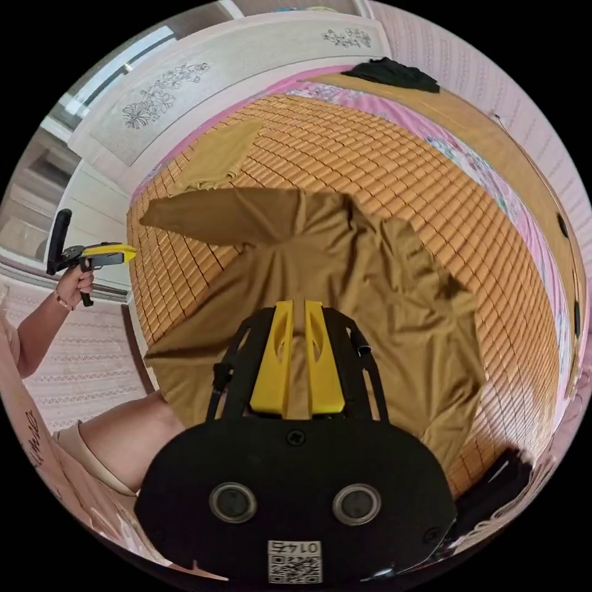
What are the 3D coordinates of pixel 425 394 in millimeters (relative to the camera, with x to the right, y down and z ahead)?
(180, 130, 183)

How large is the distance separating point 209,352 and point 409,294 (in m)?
0.312

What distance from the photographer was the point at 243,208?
28.3cm

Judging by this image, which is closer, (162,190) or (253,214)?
(253,214)

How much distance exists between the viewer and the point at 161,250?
0.327 meters

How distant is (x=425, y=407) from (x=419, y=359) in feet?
0.247

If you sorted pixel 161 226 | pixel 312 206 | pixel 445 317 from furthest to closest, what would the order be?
1. pixel 161 226
2. pixel 312 206
3. pixel 445 317

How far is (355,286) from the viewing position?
22.2cm

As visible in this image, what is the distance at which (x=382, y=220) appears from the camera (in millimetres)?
224

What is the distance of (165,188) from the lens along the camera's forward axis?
381 millimetres

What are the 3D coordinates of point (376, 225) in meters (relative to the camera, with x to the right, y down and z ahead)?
(0.117, -0.114, 0.225)

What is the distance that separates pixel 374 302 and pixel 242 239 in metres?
0.230

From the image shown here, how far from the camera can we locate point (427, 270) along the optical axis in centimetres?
20.4

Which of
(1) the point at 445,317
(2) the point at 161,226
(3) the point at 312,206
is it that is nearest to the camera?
(1) the point at 445,317

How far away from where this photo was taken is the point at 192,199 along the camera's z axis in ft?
1.063

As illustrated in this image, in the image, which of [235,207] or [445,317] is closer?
[445,317]

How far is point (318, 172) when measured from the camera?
26.0cm

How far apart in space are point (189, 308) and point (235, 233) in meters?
0.157

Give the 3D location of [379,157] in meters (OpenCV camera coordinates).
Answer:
(0.158, -0.279, 0.240)

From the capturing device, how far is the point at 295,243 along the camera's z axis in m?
0.248

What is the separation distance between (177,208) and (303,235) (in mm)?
352

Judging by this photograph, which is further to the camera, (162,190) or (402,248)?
(162,190)

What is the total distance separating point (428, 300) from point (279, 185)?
1.008 feet
